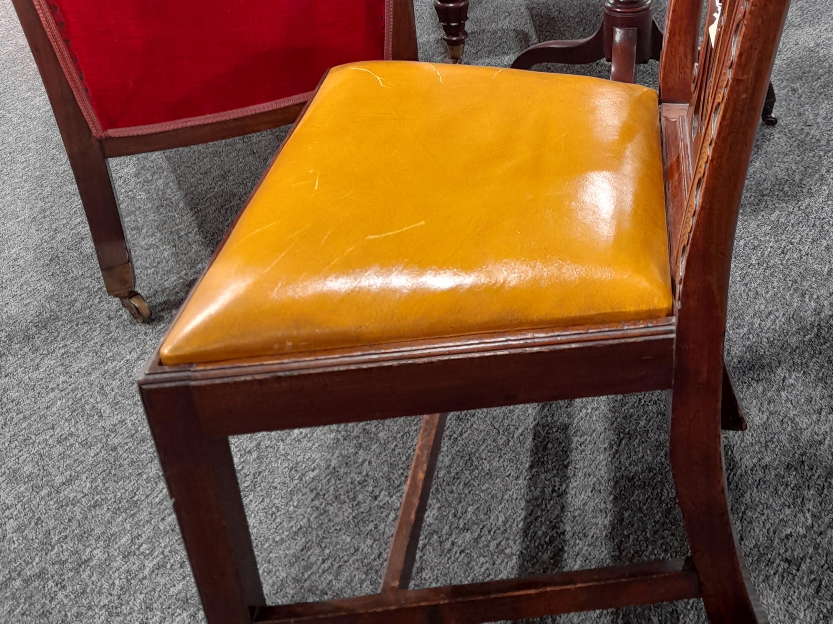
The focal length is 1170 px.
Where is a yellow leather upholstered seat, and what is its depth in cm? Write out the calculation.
Pixel: (439, 215)
Edge pixels: (186, 302), (658, 161)
Size in pixels = √((658 - 186)² + (302 - 161)²) = 493 px
Real size ≈ 35.8 cm
Distance = focal length × real size / size in pixels = 1170 × 35.8 / 493 = 85.0 cm
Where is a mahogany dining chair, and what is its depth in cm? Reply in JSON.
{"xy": [546, 193], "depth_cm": 87.2}
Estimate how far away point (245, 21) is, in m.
1.334
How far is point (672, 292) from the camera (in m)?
0.806
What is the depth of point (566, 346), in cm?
78.7
